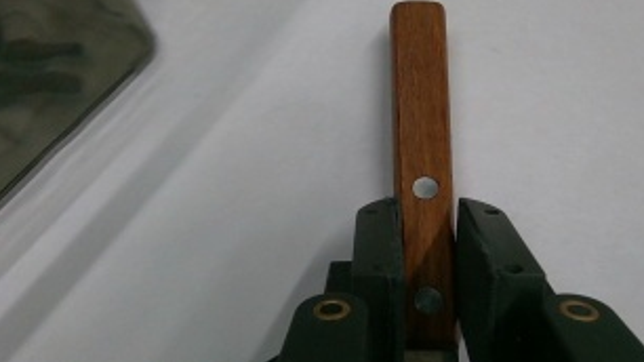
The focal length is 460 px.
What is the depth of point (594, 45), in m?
0.15
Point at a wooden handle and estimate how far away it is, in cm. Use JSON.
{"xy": [421, 158], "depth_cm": 9.9}
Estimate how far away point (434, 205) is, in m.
0.10
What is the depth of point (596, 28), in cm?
15.0
